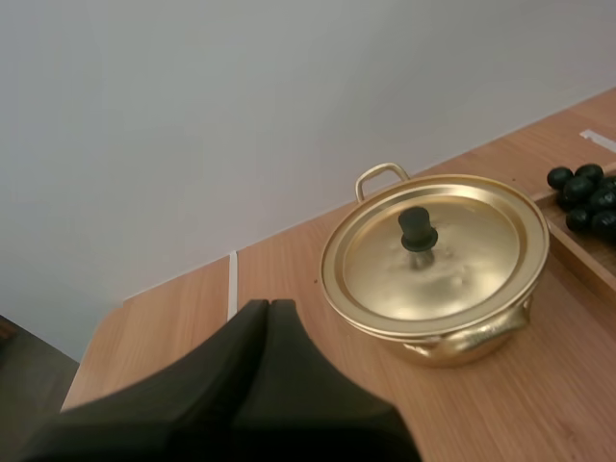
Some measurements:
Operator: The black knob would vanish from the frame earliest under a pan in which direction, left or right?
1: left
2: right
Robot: 1
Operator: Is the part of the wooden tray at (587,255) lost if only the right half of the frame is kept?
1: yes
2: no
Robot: 2
